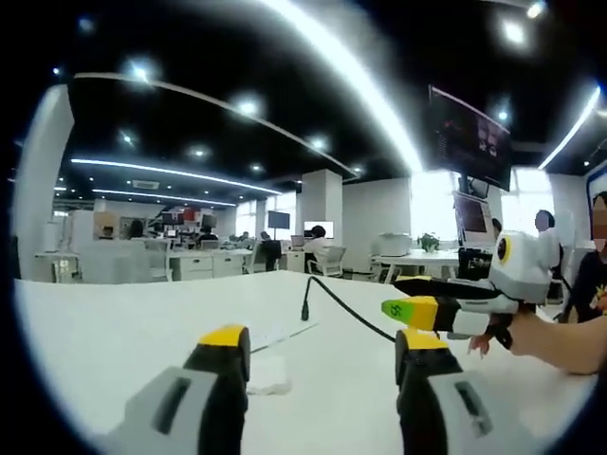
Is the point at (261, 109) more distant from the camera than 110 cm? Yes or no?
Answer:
yes
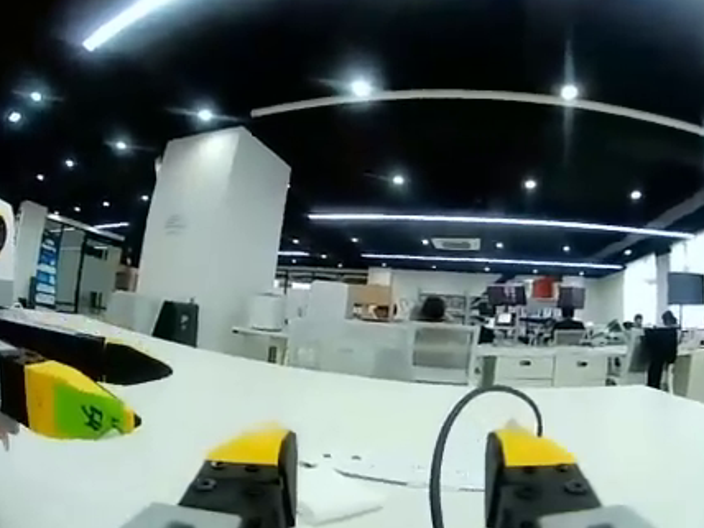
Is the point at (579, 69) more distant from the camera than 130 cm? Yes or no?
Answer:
yes
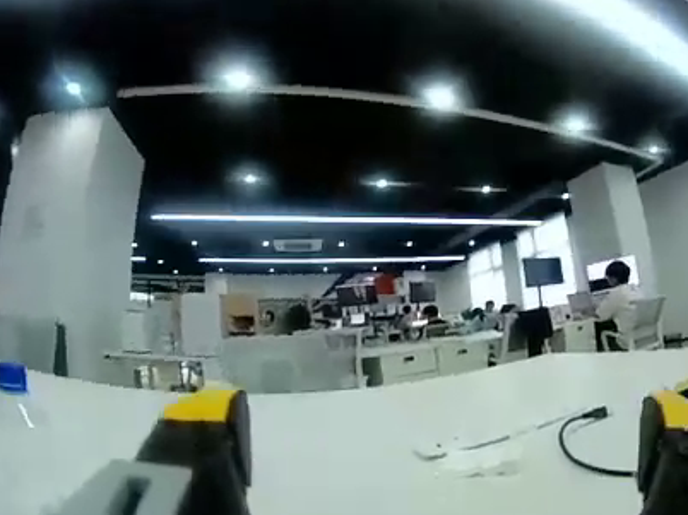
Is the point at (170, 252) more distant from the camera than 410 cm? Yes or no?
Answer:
yes
